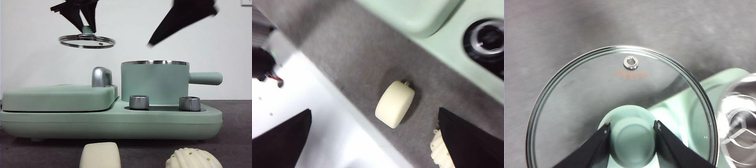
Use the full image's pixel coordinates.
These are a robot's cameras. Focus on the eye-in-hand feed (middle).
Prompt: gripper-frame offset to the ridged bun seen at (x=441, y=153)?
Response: The move is 0.082 meters right, 0.110 meters down and 0.076 meters forward.

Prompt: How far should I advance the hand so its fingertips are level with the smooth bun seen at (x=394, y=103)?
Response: Around 0.109 meters forward.

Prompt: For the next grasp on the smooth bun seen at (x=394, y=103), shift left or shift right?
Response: It's right for the smooth bun seen at (x=394, y=103).

